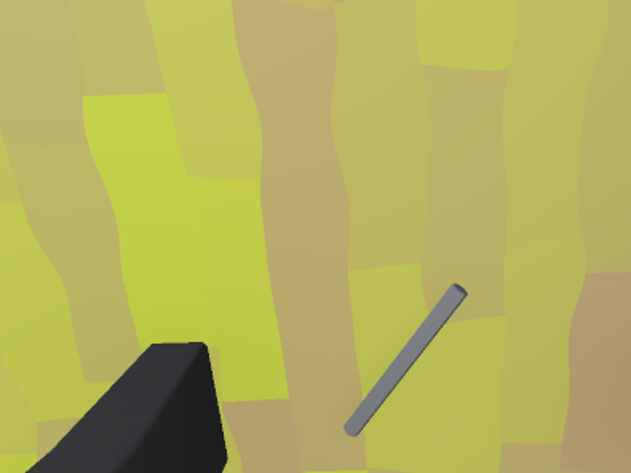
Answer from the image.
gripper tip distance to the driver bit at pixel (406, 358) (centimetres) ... 1
